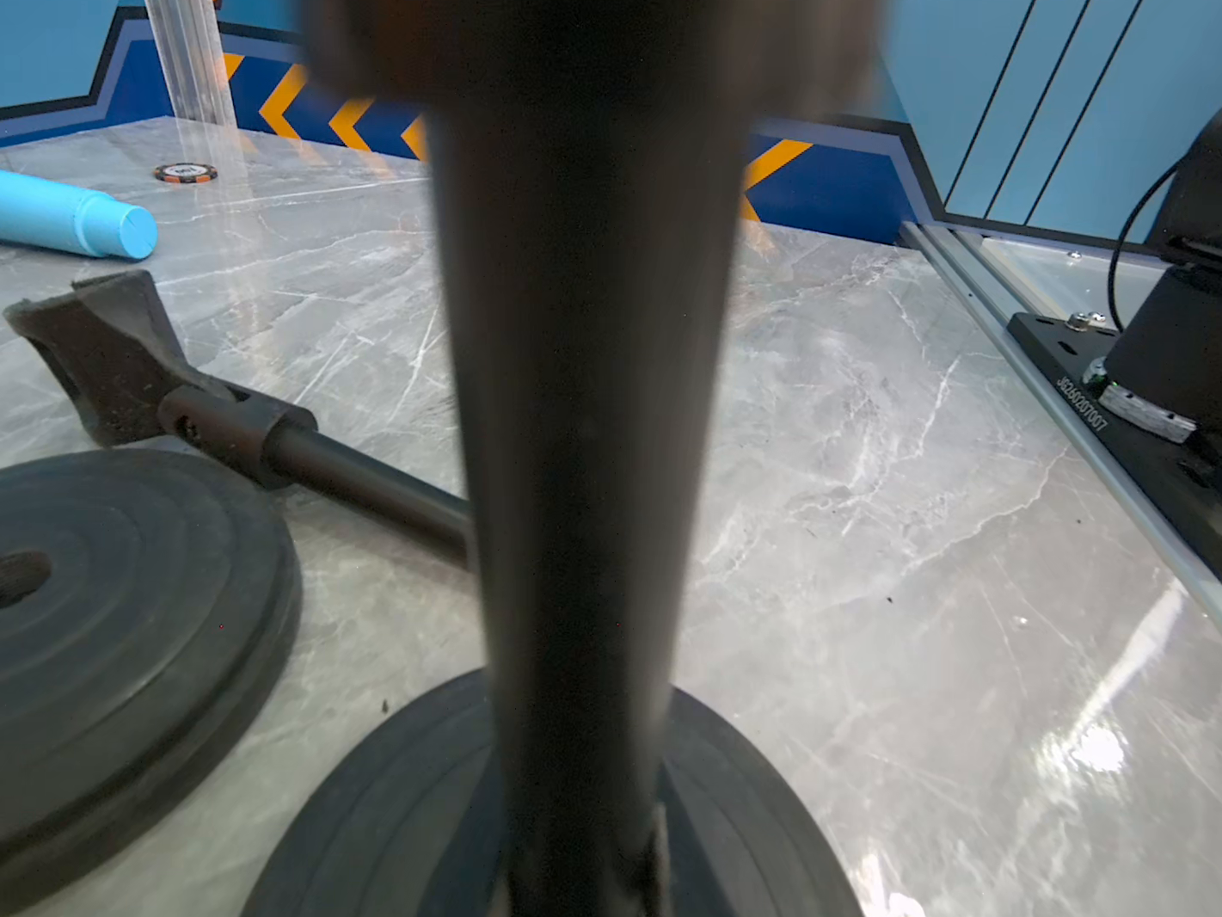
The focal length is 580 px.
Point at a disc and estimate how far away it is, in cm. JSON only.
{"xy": [32, 643], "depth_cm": 11.9}
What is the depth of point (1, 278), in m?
0.279
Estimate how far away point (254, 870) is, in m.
0.112
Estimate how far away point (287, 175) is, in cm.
45.0
